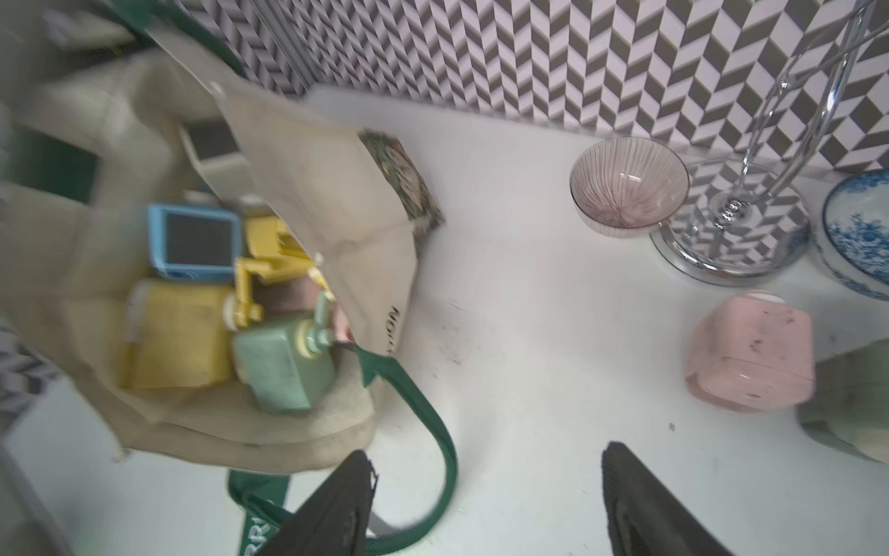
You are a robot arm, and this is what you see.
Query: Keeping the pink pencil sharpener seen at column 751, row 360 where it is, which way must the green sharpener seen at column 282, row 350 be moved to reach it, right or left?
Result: right
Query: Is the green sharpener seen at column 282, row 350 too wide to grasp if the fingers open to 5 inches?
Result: no
